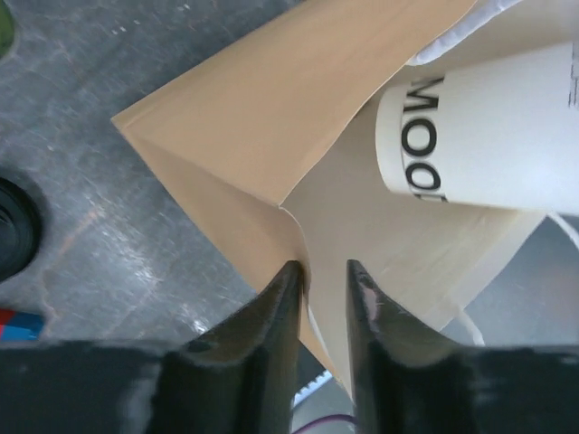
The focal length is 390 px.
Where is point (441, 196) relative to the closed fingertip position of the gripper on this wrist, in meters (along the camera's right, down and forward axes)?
(0.067, -0.030, 0.050)

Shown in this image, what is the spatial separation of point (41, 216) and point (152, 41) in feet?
0.597

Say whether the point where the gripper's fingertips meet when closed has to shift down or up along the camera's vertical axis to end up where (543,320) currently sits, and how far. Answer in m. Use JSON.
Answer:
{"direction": "down", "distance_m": 0.143}

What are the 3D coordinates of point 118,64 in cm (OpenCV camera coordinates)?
(-15.1, -13.6, 36.4)

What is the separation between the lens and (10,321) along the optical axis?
0.347m

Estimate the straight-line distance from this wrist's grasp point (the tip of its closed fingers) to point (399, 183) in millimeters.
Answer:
86

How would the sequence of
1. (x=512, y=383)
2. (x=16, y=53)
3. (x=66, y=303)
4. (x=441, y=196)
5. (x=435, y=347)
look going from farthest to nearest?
(x=66, y=303) > (x=16, y=53) > (x=441, y=196) > (x=435, y=347) > (x=512, y=383)

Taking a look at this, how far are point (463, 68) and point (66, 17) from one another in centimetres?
33.3

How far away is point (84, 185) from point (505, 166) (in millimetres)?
346

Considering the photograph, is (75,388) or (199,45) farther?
(199,45)

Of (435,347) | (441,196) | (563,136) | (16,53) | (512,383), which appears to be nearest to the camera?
(512,383)

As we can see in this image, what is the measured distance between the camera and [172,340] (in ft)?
1.343

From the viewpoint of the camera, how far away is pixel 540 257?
0.550 metres

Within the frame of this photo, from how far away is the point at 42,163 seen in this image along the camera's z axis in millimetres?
358

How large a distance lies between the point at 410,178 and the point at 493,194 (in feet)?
0.140

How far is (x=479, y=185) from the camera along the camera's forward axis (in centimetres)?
17.4

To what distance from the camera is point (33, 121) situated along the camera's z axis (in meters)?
0.352

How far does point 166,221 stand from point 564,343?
0.636m

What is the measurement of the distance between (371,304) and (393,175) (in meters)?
0.124

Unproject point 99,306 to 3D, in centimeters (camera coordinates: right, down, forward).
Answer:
(-17.8, 8.5, 38.5)

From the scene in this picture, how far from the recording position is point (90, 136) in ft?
1.199

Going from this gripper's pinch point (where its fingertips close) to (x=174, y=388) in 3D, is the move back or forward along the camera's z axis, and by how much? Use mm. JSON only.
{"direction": "back", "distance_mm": 107}

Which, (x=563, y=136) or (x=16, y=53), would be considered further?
(x=16, y=53)

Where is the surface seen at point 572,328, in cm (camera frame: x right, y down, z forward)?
(46.4, 18.4, 59.4)

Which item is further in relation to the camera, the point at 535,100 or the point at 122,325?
the point at 122,325

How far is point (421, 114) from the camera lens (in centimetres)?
18.4

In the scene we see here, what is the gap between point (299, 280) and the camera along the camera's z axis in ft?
0.478
